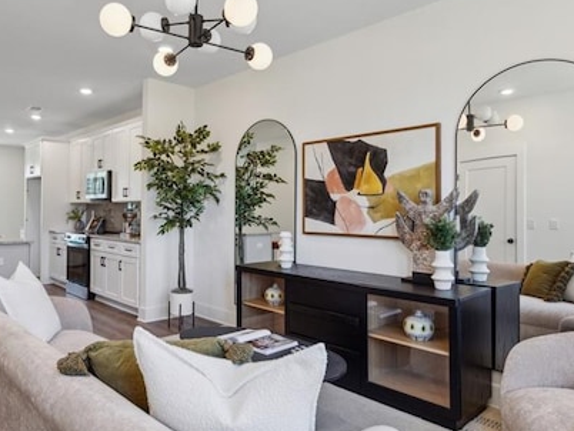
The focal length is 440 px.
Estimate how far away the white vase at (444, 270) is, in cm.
270.9
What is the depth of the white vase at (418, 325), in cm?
272.9
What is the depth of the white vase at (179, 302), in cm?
464.1
